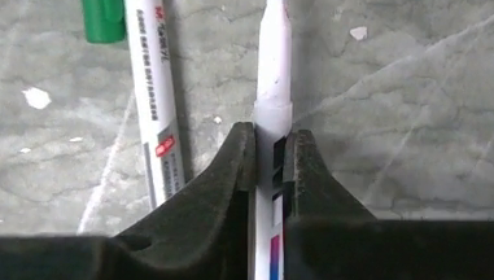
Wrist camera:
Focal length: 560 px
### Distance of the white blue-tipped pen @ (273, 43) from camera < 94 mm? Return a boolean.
false

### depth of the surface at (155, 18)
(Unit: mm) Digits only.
152

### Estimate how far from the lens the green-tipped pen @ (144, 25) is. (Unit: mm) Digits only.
151

